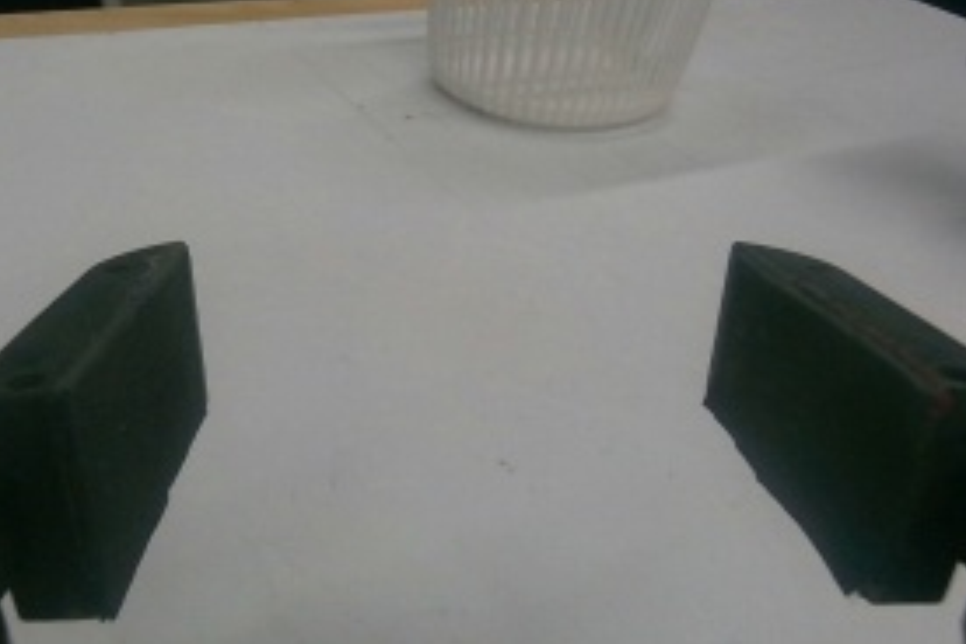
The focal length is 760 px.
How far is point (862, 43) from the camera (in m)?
0.512
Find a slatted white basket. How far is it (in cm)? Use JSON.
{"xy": [565, 1], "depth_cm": 30.3}
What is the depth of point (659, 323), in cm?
24.2
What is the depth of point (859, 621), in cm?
16.5
